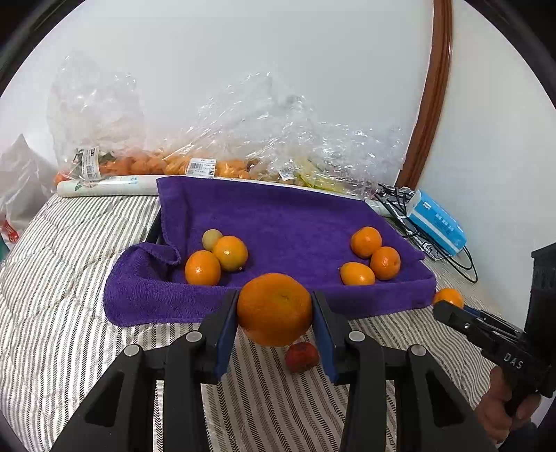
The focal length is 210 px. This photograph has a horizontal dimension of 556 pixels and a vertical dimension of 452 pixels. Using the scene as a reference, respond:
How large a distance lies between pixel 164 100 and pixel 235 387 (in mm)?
480

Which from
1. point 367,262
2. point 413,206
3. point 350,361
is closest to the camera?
point 350,361

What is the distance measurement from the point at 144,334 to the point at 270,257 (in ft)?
0.51

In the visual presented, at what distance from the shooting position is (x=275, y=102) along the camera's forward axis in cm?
37.8

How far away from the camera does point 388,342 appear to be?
17.8 centimetres

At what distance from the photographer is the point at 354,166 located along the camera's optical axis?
0.39 metres

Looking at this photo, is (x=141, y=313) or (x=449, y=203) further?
(x=449, y=203)

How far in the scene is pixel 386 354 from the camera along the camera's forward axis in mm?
67

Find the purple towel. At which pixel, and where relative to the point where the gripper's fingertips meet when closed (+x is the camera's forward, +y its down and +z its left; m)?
[278, 223], offset (0.171, -0.061, -0.005)

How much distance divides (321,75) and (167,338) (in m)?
0.56

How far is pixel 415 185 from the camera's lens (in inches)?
24.37

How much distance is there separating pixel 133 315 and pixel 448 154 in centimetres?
81.3

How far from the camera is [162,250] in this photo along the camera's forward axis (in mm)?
172

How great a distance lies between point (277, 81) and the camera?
1.215 feet

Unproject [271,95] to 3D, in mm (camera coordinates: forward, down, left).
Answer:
(344, -284, 6)

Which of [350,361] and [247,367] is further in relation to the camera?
[247,367]

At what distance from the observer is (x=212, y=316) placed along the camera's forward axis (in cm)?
9.3

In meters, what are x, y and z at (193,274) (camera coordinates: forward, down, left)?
(0.165, 0.027, 0.067)

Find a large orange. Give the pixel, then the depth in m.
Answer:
[275,309], 0.097 m
